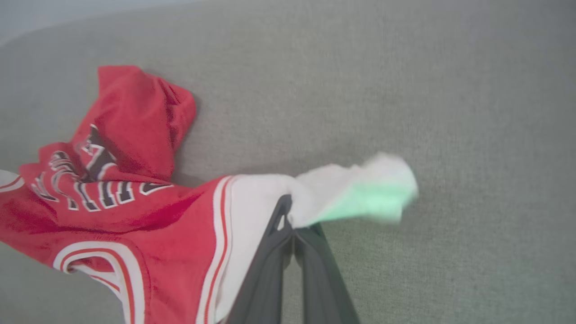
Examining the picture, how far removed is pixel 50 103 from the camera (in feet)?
1.087

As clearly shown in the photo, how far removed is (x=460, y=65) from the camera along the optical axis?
0.218m

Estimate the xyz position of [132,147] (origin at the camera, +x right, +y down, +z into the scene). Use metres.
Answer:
(-0.148, -0.014, 0.209)

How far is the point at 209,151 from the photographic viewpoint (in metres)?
0.236

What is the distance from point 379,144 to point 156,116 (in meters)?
0.220

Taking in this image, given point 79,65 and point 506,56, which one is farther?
point 79,65

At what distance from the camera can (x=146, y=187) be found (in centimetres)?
18.8

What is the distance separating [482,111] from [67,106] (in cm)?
53.1

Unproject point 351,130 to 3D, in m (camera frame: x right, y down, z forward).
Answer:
(0.063, -0.030, 0.214)

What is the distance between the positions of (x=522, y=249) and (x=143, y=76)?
38.9 cm

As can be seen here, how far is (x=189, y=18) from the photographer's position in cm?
31.5

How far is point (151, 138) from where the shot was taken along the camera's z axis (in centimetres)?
21.5

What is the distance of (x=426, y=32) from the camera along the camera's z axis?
0.776 ft

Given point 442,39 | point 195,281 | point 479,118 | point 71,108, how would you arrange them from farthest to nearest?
point 71,108 > point 442,39 > point 479,118 > point 195,281

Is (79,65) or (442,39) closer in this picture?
(442,39)

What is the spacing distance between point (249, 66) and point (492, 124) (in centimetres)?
25.5

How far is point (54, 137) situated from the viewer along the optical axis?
303mm

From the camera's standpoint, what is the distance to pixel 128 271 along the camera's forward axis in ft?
0.583

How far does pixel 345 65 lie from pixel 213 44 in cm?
17.4

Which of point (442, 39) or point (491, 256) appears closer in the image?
point (491, 256)

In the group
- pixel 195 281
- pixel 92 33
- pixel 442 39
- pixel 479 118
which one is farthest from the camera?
pixel 92 33

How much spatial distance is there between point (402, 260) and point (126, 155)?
0.267 m

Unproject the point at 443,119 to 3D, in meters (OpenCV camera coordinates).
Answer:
(0.147, -0.040, 0.203)
